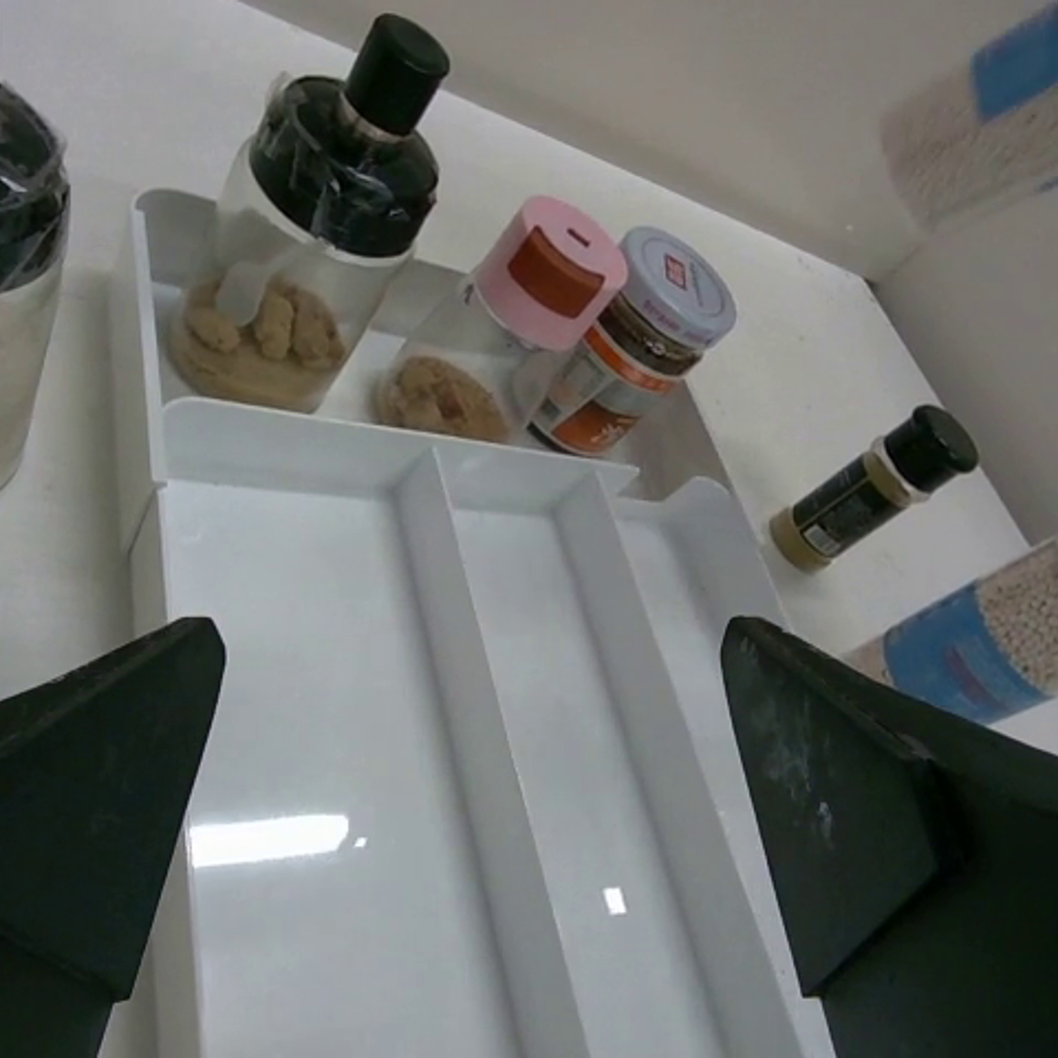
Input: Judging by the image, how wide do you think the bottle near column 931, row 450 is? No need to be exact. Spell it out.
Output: Thirty-four millimetres
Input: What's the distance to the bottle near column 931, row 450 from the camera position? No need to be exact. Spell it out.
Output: Four hundred fourteen millimetres
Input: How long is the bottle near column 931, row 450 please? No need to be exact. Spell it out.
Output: One hundred eight millimetres
